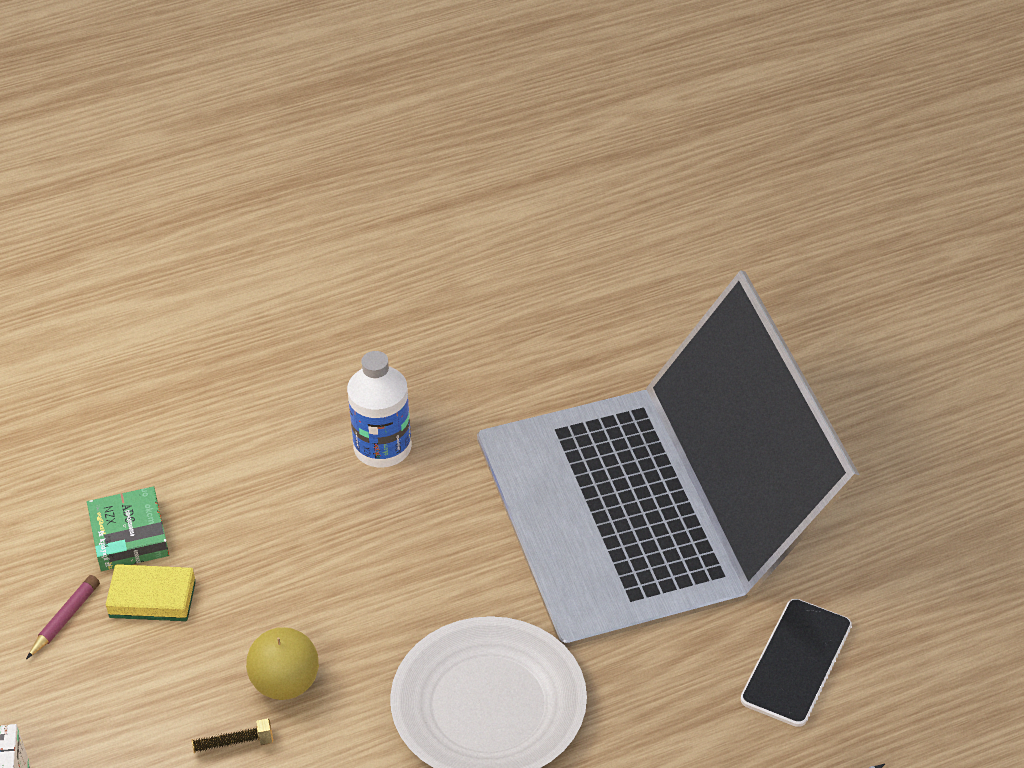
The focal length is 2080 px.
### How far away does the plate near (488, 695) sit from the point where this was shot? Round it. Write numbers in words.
Two hundred twenty centimetres.

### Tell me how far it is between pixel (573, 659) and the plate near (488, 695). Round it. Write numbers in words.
Ten centimetres.

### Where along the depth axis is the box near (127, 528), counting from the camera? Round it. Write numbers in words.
Two hundred thirty-three centimetres.

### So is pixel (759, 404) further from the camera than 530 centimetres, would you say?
No.

